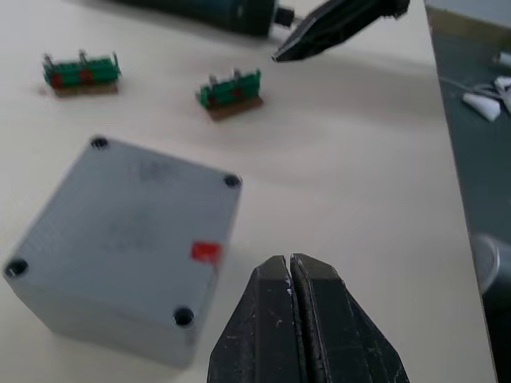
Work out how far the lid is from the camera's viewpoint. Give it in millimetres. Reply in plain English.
Roughly 150 millimetres from the viewpoint.
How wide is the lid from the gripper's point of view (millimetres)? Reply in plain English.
I'd say 70 millimetres.
